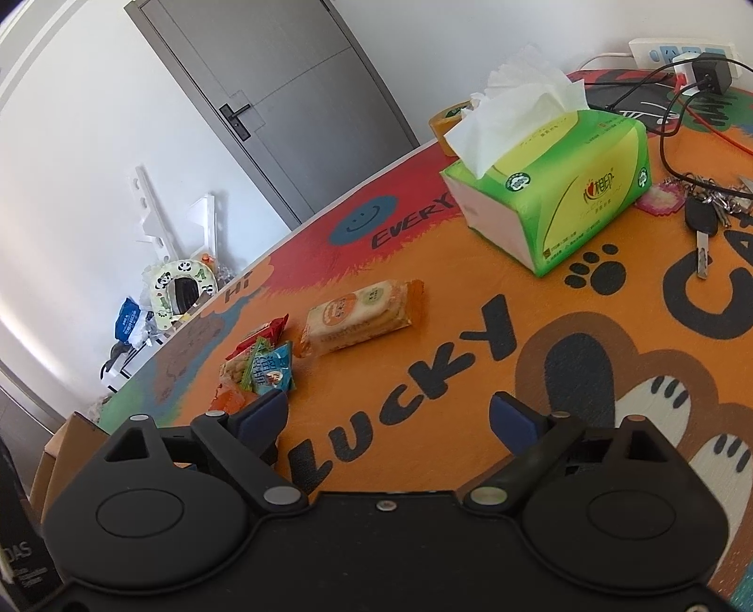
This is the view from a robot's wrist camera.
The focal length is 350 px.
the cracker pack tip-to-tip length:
95 millimeters
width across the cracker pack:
37 millimeters
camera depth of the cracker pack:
237 millimeters
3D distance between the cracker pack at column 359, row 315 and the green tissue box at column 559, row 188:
151 millimeters
